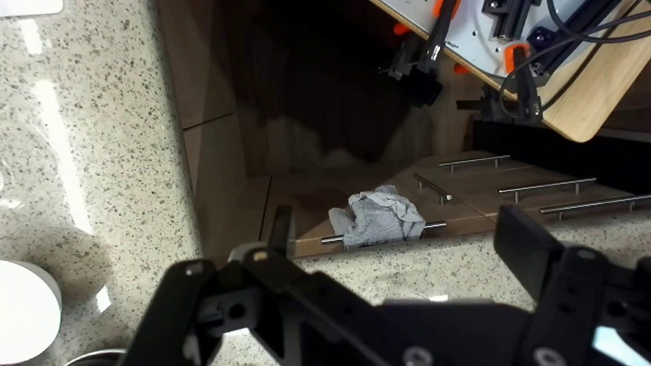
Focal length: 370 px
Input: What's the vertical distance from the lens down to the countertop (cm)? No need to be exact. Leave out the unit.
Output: 46
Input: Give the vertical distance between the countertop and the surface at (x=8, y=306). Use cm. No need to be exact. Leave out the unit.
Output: 6
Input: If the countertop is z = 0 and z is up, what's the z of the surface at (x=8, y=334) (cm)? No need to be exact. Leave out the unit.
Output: 6
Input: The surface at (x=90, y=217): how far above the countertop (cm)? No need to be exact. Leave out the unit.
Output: 0
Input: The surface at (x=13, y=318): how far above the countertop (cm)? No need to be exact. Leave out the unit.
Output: 6
